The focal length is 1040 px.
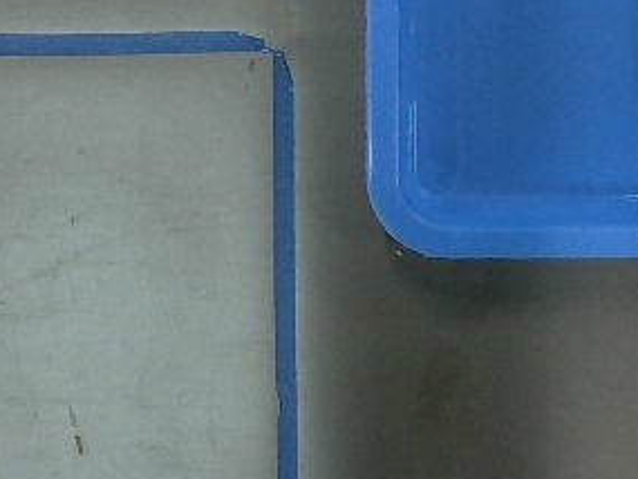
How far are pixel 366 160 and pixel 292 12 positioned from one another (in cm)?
7.8

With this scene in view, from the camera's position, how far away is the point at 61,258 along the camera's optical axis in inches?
19.63

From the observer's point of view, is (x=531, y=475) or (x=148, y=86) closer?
(x=148, y=86)

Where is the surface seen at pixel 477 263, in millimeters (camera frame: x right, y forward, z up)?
(76, 502, -11)

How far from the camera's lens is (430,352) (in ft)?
1.67

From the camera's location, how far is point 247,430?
1.685 feet

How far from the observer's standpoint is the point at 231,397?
1.676 feet

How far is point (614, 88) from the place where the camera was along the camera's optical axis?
0.49 m

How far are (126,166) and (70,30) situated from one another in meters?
0.07

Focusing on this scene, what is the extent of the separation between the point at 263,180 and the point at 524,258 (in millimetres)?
127

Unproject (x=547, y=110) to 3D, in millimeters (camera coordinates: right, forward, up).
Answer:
(107, 490, 61)

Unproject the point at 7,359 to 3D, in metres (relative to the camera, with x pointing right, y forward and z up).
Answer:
(-0.152, 0.506, -0.058)

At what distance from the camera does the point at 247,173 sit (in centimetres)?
49.3

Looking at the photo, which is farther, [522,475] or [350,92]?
[522,475]

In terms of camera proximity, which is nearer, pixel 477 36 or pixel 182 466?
pixel 477 36

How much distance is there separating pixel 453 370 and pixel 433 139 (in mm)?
113

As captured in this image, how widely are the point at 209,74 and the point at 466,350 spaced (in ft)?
0.59

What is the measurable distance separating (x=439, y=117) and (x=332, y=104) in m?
0.05

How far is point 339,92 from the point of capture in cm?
48.8

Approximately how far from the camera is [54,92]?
0.49m

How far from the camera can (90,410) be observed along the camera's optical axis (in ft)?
1.68
